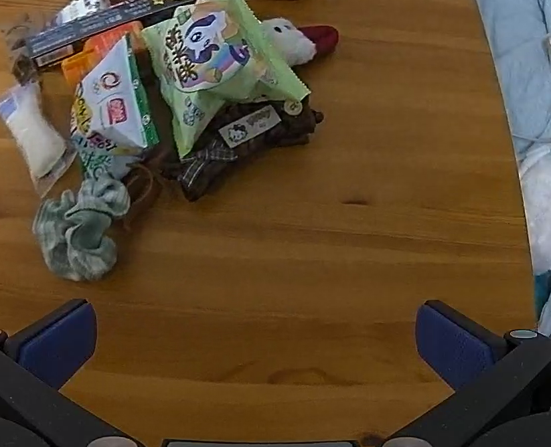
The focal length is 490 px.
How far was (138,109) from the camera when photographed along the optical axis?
0.339m

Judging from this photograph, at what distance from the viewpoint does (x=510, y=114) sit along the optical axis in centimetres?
51.9

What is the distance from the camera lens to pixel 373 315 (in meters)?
0.356

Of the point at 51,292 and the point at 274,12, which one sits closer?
the point at 51,292

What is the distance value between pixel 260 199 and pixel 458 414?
0.319 meters

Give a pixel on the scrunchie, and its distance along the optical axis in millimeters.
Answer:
(80, 231), 338 millimeters

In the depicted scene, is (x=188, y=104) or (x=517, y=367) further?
(x=188, y=104)

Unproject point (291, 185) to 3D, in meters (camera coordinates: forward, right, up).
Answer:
(0.383, 0.013, 0.029)

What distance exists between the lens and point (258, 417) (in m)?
0.330

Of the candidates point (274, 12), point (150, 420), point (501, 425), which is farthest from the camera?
point (274, 12)

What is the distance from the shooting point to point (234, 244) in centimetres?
36.7

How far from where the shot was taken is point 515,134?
516 mm

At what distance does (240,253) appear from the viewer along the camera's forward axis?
1.198ft

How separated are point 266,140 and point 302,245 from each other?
0.086m

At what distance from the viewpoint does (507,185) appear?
394 millimetres

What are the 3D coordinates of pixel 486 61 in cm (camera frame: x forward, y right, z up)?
(43.8, 21.1, 15.8)

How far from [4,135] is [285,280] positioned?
277 mm

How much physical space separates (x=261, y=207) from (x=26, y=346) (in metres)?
0.294
